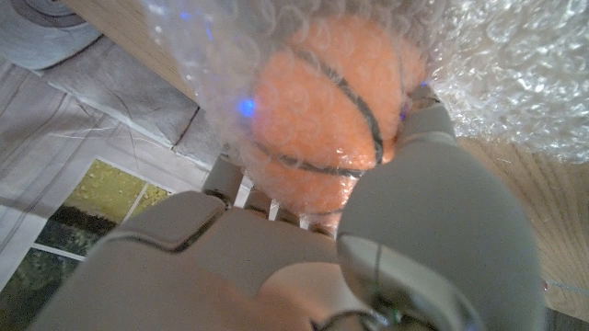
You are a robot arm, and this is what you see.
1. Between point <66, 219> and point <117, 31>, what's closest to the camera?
point <117, 31>
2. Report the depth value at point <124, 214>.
Roughly 32.9 centimeters from the viewpoint.
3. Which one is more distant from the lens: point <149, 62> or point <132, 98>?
My answer is point <132, 98>.
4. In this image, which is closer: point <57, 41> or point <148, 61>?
point <148, 61>
